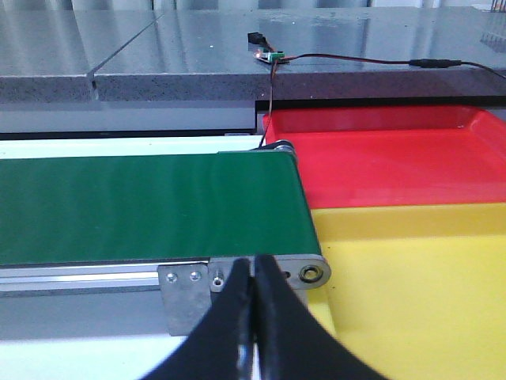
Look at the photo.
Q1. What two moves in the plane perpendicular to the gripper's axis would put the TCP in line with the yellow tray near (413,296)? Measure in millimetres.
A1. 127 mm right, then 127 mm down

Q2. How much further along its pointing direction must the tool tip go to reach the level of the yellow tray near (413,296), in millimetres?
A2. 167 mm

